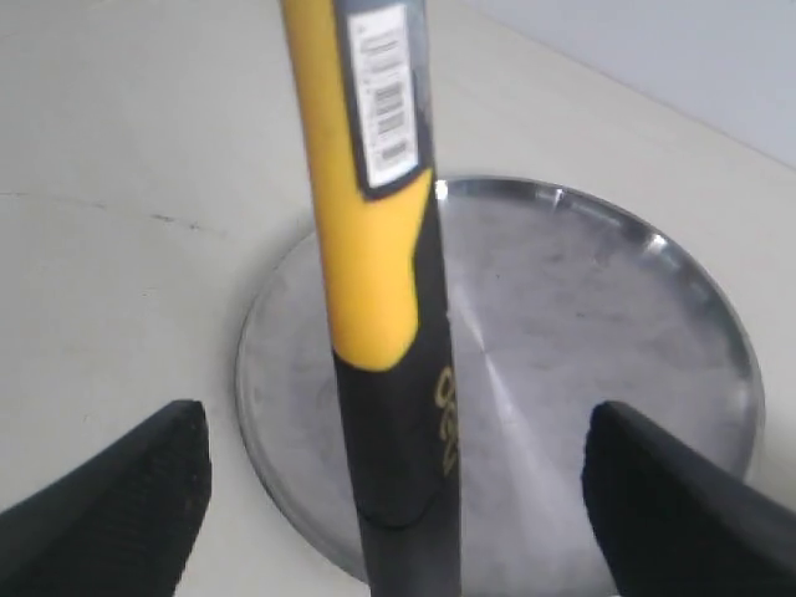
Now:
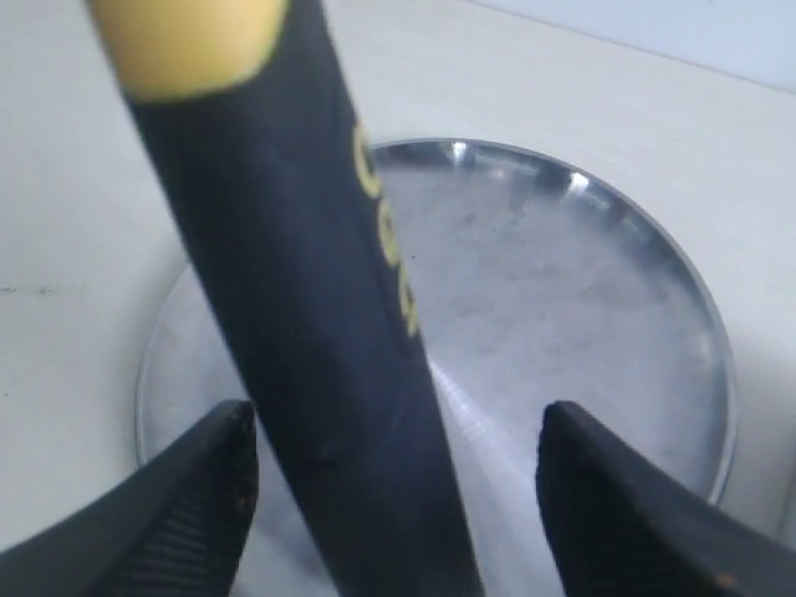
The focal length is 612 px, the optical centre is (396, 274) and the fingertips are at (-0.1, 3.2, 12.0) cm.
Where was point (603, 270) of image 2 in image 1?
[667, 329]
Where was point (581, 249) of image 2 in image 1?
[651, 306]
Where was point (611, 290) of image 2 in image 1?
[669, 347]
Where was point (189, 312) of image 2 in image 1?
[302, 273]
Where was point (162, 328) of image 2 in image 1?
[278, 276]
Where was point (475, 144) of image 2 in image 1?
[575, 194]
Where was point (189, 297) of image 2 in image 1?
[305, 262]
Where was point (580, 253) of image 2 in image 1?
[649, 309]
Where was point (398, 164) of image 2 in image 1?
[502, 196]
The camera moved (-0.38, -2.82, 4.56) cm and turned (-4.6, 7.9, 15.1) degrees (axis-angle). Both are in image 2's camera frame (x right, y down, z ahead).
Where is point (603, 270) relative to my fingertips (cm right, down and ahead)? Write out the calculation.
Same point in image 1: (667, 329)
Lens distortion: small
Without the rotation = (667, 329) rotated by (4.6, -7.9, -15.1) degrees = (571, 221)
Parallax in y = 221 - 270 = -49 px
Pixels from centre = 221 - 274 = -53 px
Depth = (focal length * move down - pixels from centre * move ahead) / parallax = (612 * (-2.82) - (-53) * 4.56) / (-49) = (-1725.84 - (-241.68)) / (-49) = -1484.16 / (-49) = 30.3 cm
Right of the camera = (x - centre x) * depth / focal length = (603 - 396) * 30.3 / 612 = 10.2 cm
Down from the camera = (y - centre y) * depth / focal length = (270 - 274) * 30.3 / 612 = -0.2 cm
Offset = (right, down, depth) - fingertips = (10.2, -0.2, 30.3) - (-0.1, 3.2, 12.0) = (10.3, -3.4, 18.3) cm
Between the fingers? no
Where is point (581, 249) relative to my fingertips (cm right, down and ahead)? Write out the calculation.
Same point in image 1: (651, 306)
Lens distortion: small
Without the rotation = (651, 306) rotated by (4.6, -7.9, -15.1) degrees = (552, 203)
Parallax in y = 203 - 249 = -46 px
Pixels from centre = 203 - 274 = -71 px
Depth = (focal length * move down - pixels from centre * move ahead) / parallax = (612 * (-2.82) - (-71) * 4.56) / (-46) = (-1725.84 - (-323.76)) / (-46) = -1402.08 / (-46) = 30.5 cm
Right of the camera = (x - centre x) * depth / focal length = (581 - 396) * 30.5 / 612 = 9.2 cm
Down from the camera = (y - centre y) * depth / focal length = (249 - 274) * 30.5 / 612 = -1.2 cm
Offset = (right, down, depth) - fingertips = (9.2, -1.2, 30.5) - (-0.1, 3.2, 12.0) = (9.3, -4.4, 18.5) cm
Between the fingers? no
